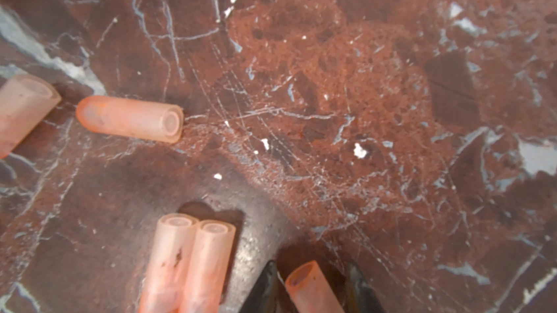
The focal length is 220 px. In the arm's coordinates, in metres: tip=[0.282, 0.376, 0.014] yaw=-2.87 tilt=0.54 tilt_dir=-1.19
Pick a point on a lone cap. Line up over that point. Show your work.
Lone cap: pixel (130, 119)
Where the gripper would land: (305, 270)
Gap right in the picture ≈ -0.069 m
Gap up in the picture ≈ 0.060 m
Picture right, in the arm's axes = (cos(yaw), sin(yaw)) = (cos(-2.87), sin(-2.87)) = (-0.963, -0.268)
Picture up, in the arm's axes = (-sin(yaw), cos(yaw)) = (0.268, -0.963)
Move = gap right × picture right + gap up × picture up = -0.069 × (-0.963, -0.268) + 0.060 × (0.268, -0.963) = (0.083, -0.039) m
New position = tip + move = (0.282, 0.376) + (0.083, -0.039) = (0.365, 0.337) m
Length of the move = √(0.083² + (-0.039)²) = 0.092 m
Lined up before moving (within 0.02 m)? 0.092 ≥ 0.02, so no
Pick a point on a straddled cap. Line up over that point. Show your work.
Straddled cap: pixel (316, 300)
Where the gripper would land: (305, 270)
Gap right in the picture ≈ 0.005 m
Gap up in the picture ≈ -0.013 m
Picture right, in the arm's axes = (cos(yaw), sin(yaw)) = (cos(-2.87), sin(-2.87)) = (-0.963, -0.268)
Picture up, in the arm's axes = (-sin(yaw), cos(yaw)) = (0.268, -0.963)
Move = gap right × picture right + gap up × picture up = 0.005 × (-0.963, -0.268) + (-0.013) × (0.268, -0.963) = (-0.008, 0.011) m
New position = tip + move = (0.282, 0.376) + (-0.008, 0.011) = (0.274, 0.387) m
Length of the move = √((-0.008)² + 0.011²) = 0.014 m
Lined up before moving (within 0.02 m)? 0.014 < 0.02, so yes
